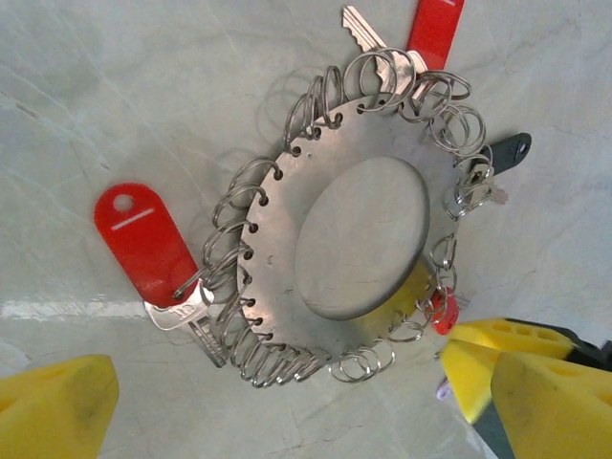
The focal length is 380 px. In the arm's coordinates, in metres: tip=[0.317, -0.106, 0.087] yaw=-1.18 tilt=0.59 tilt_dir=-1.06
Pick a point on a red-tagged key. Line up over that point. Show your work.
Red-tagged key: pixel (143, 244)
Where the gripper would land: (204, 266)
Error right in the picture ≈ -0.020 m
Error up in the picture ≈ 0.016 m
Picture right, in the arm's axes = (cos(yaw), sin(yaw)) = (cos(-1.18), sin(-1.18)) = (0.381, -0.925)
Picture up, in the arm's axes = (-sin(yaw), cos(yaw)) = (0.925, 0.381)
Move = error right · picture right + error up · picture up = -0.020 · (0.381, -0.925) + 0.016 · (0.925, 0.381) = (0.007, 0.025) m
Goal = tip + move = (0.317, -0.106) + (0.007, 0.025) = (0.324, -0.081) m
Distance to move = √(0.007² + 0.025²) = 0.026 m
Lined up before moving (within 0.02 m)? 0.026 ≥ 0.02, so no
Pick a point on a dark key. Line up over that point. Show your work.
Dark key: pixel (507, 150)
Where the gripper would land: (204, 266)
Error right in the picture ≈ 0.185 m
Error up in the picture ≈ 0.027 m
Picture right, in the arm's axes = (cos(yaw), sin(yaw)) = (cos(-1.18), sin(-1.18)) = (0.381, -0.925)
Picture up, in the arm's axes = (-sin(yaw), cos(yaw)) = (0.925, 0.381)
Move = error right · picture right + error up · picture up = 0.185 · (0.381, -0.925) + 0.027 · (0.925, 0.381) = (0.095, -0.161) m
Goal = tip + move = (0.317, -0.106) + (0.095, -0.161) = (0.412, -0.267) m
Distance to move = √(0.095² + (-0.161)²) = 0.187 m
Lined up before moving (within 0.02 m)? 0.187 ≥ 0.02, so no
